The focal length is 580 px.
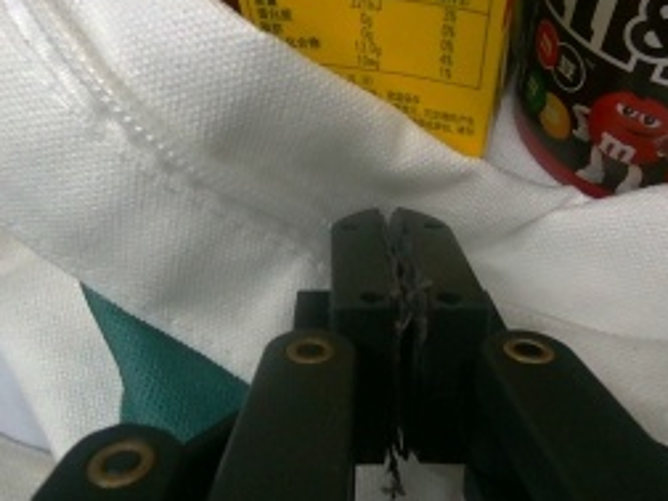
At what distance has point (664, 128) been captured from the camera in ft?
0.328

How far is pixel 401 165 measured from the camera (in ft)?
0.308

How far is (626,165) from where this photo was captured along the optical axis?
110 millimetres

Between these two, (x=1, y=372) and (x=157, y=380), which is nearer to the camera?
(x=157, y=380)

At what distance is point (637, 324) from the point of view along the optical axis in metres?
0.095

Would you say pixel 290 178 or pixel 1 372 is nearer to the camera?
pixel 290 178

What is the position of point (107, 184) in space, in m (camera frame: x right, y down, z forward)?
(-0.037, -0.011, 0.093)

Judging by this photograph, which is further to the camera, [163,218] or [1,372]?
[1,372]

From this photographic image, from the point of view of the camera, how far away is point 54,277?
0.422 ft

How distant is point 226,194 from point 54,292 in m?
0.056

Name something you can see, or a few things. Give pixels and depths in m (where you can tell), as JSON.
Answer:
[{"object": "white cloth bag", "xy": [205, 168], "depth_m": 0.094}, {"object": "yellow box", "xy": [377, 9]}]

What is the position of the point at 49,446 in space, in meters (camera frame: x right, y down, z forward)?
(-0.049, 0.034, 0.099)

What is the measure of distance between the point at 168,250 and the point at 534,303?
2.53 inches

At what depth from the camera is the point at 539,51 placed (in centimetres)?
11.4

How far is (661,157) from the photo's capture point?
0.105m

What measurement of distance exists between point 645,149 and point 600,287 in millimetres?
29

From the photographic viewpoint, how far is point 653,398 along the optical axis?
0.090 m
